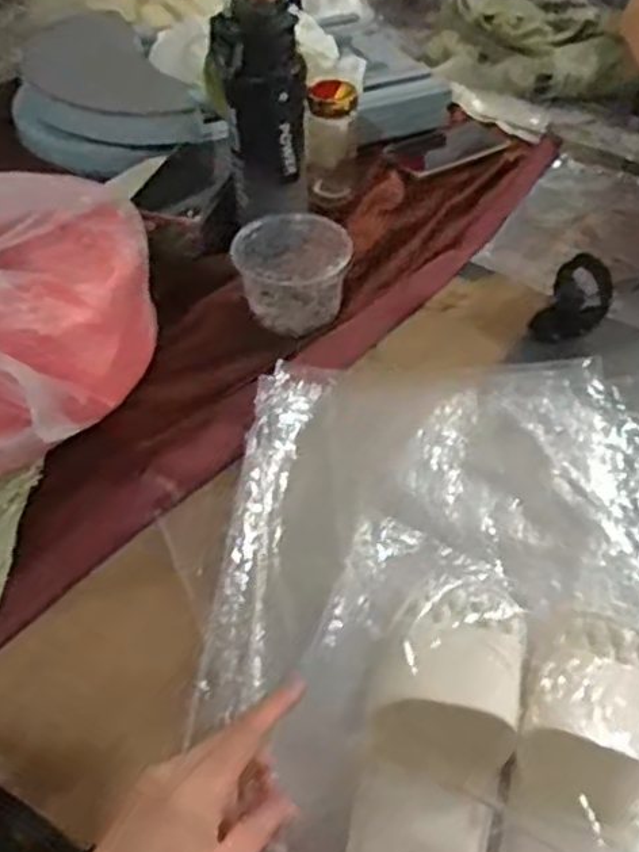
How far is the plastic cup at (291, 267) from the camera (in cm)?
79.4
